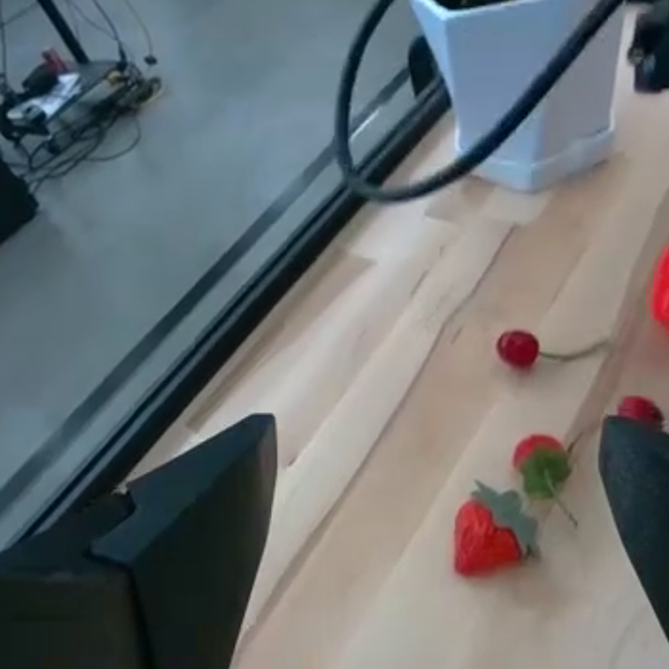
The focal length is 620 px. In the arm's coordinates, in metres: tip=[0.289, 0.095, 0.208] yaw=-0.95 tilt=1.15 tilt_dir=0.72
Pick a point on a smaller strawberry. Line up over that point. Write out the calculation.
Smaller strawberry: pixel (539, 457)
Where the gripper would land: below the picture
Offset right in the picture ≈ 0.028 m
Offset up in the picture ≈ 0.111 m
Picture right, in the arm's axes = (cos(yaw), sin(yaw)) = (cos(-0.95), sin(-0.95)) = (0.582, -0.813)
Picture up, in the arm's axes = (-sin(yaw), cos(yaw)) = (0.813, 0.582)
Move = offset right · picture right + offset up · picture up = 0.028 · (0.582, -0.813) + 0.111 · (0.813, 0.582) = (0.107, 0.042) m
Goal = tip + move = (0.289, 0.095) + (0.107, 0.042) = (0.396, 0.137) m
Length of the move = √(0.107² + 0.042²) = 0.115 m
Lined up before moving (within 0.02 m)? 0.115 ≥ 0.02, so no
